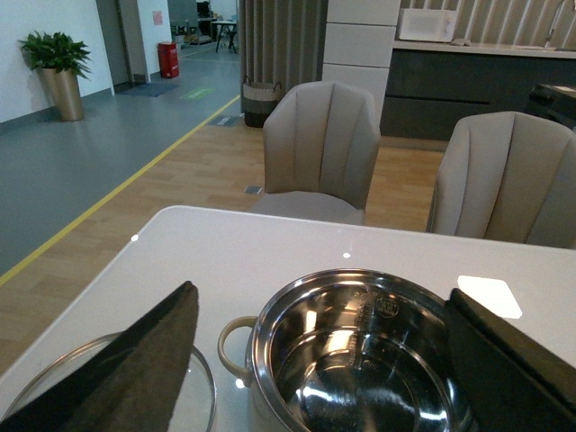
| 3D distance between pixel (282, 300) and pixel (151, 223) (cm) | 50.0 |
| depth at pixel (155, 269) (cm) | 67.1 |
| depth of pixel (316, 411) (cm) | 40.4 |
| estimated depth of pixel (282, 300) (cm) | 40.8 |
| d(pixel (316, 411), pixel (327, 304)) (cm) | 12.0 |
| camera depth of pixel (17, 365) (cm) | 47.3 |
